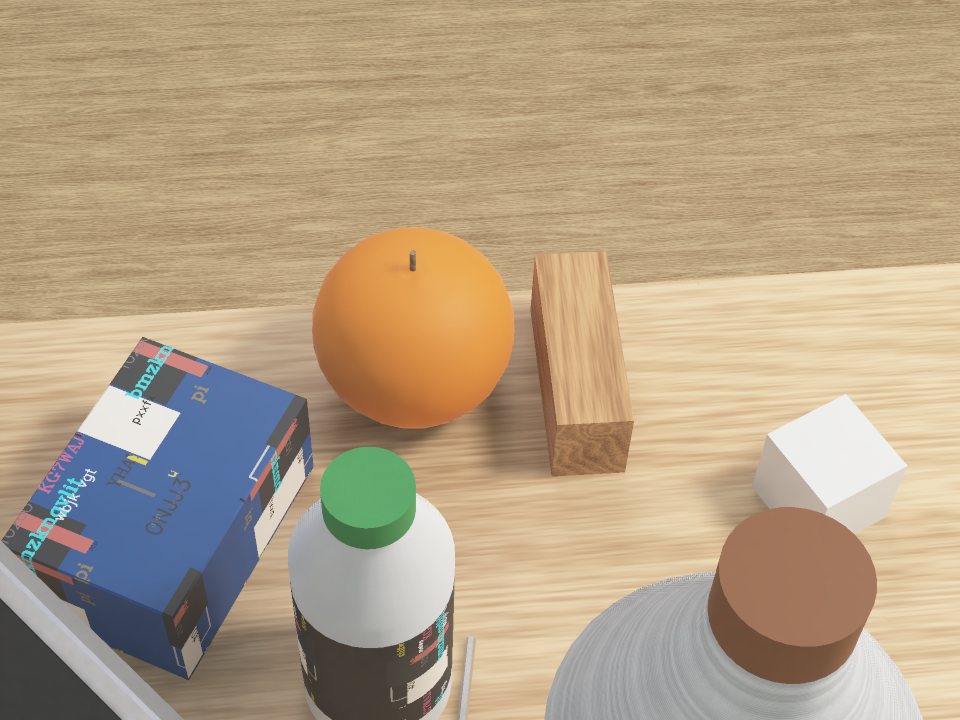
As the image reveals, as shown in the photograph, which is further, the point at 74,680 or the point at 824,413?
the point at 824,413

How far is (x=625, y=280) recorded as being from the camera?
6.040ft

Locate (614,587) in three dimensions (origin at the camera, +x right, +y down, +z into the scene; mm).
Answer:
(53, 90, 672)

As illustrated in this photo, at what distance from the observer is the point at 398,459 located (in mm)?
540

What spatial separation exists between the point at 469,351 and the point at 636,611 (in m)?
0.293

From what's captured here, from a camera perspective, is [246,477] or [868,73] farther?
[868,73]

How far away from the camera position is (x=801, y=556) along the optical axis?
32.5 centimetres

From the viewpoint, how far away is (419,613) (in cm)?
55.5

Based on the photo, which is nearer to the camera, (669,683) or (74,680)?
(669,683)

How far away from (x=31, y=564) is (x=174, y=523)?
5.3cm

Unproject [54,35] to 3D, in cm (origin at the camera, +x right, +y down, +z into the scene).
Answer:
(-50.9, -38.8, 203.9)

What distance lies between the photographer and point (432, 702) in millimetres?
619

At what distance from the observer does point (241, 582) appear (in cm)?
66.2

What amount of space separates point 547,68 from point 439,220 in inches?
10.67

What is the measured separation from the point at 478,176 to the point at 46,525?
1337 millimetres

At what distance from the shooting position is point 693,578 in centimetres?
38.0

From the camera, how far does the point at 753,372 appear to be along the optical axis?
73.5 centimetres
